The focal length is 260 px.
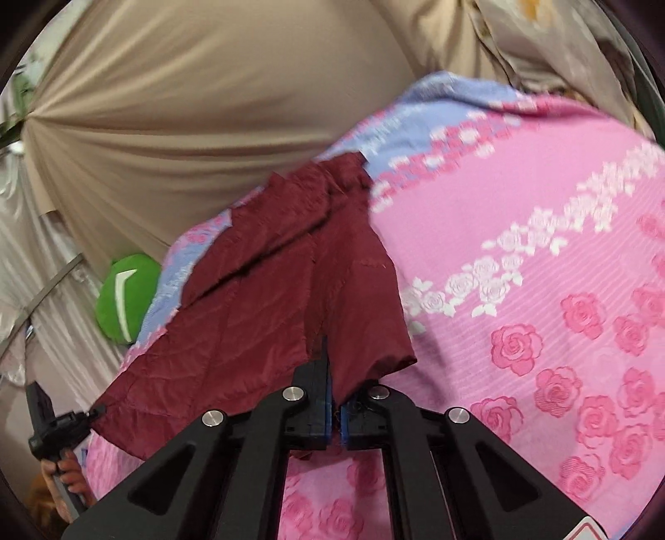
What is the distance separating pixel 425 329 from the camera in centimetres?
17.8

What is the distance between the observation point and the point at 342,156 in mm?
466

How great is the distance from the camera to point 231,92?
44.1 centimetres

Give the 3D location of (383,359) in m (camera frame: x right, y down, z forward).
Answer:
(0.016, 0.026, 0.081)

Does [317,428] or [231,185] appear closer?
[317,428]

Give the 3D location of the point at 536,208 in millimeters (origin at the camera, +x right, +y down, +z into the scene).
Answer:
(188, -67, 180)

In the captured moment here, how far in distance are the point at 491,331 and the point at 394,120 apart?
50.0 cm

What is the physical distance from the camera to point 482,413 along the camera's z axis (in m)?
0.117

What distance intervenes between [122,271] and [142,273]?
102mm

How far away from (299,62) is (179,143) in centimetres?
35.8

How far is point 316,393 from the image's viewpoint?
8.1 cm

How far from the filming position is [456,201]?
259mm

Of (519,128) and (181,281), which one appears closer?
(519,128)

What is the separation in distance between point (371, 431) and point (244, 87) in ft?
2.126

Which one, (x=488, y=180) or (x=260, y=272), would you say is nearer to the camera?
(x=488, y=180)

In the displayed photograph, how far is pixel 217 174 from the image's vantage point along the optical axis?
60.8 centimetres

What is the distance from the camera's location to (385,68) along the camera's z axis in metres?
0.452

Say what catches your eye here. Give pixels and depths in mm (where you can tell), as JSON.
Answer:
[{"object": "jacket", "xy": [266, 299], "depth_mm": 342}, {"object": "pink sheet", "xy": [561, 290]}]
